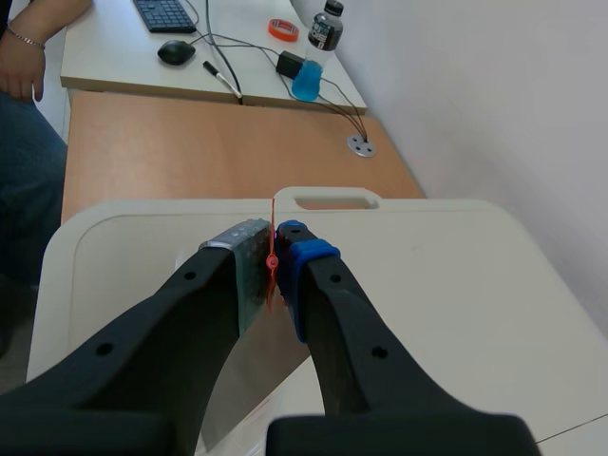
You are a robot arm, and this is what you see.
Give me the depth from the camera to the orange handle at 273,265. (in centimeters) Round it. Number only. 12
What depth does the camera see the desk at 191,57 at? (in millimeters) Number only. 852
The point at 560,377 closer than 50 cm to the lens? yes
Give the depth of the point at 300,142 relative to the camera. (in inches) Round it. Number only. 32
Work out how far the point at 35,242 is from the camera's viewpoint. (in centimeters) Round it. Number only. 88
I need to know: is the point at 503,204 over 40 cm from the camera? yes
